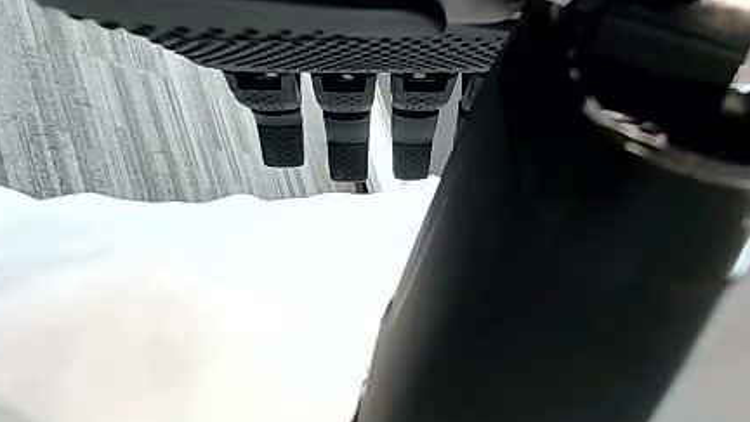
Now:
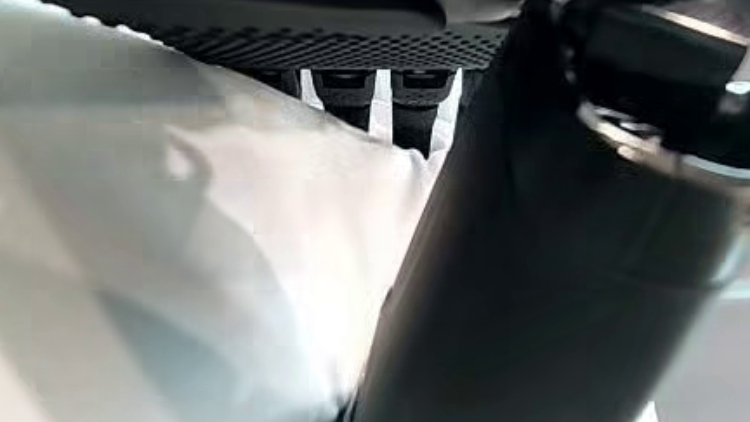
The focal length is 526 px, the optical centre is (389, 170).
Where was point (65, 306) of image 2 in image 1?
out of view
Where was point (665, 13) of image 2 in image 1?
moved
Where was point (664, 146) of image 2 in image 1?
on the gripper
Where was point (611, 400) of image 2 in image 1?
on the gripper
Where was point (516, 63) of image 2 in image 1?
on the gripper
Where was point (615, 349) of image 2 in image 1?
on the gripper
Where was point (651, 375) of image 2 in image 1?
on the gripper
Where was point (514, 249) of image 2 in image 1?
on the gripper
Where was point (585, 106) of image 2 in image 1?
on the gripper
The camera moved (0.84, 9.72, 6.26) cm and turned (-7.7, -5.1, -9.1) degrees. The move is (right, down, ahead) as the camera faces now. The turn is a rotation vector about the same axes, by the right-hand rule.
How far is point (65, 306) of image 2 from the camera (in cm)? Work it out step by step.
In image 1: out of view, so can't triangulate
Depth ≈ 9.4 cm
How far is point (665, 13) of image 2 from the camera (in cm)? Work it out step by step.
In image 1: it moved, so can't triangulate
Depth ≈ 5.8 cm
